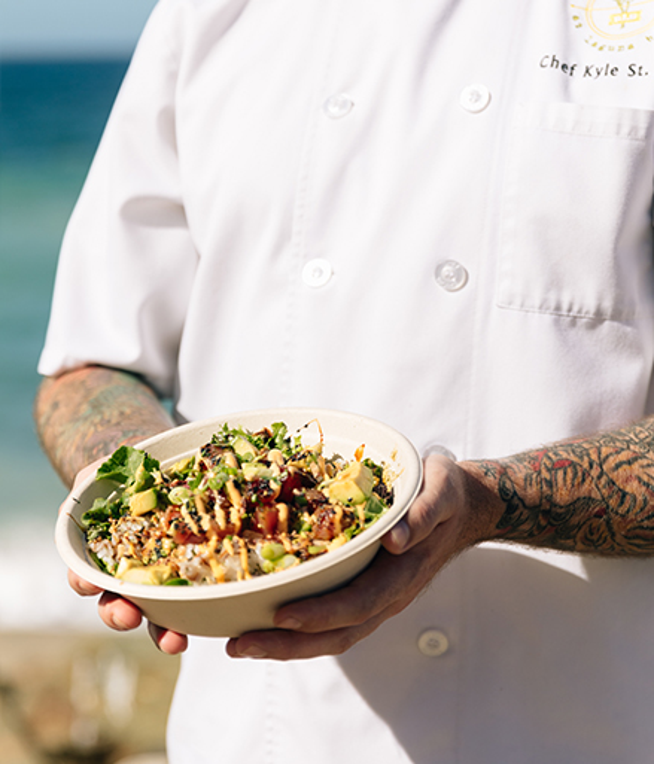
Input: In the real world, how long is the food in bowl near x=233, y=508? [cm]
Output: 17.0cm
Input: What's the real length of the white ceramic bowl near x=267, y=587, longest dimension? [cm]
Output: 18.0cm
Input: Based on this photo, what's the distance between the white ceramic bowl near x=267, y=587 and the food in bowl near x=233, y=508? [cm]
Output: 7.0cm
